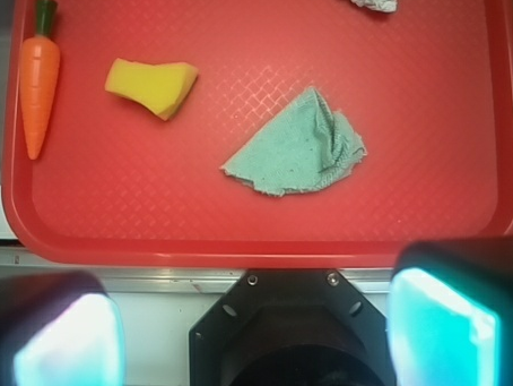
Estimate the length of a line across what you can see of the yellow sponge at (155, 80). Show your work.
Physical size: about 5.7 cm
Endpoints: (115, 60), (186, 97)
Apparent size = sqrt((186 - 115)^2 + (97 - 60)^2) = 80 px
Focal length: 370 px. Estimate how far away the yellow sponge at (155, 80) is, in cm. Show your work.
Depth = focal length * physical size / apparent size = 370 * 5.7 / 80 = 26.4 cm
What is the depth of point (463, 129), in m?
0.298
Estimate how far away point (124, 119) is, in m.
0.293
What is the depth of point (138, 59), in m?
0.297
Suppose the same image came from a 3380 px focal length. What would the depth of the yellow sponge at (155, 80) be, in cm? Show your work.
Depth = focal length * physical size / apparent size = 3380 * 5.7 / 80 = 240.8 cm
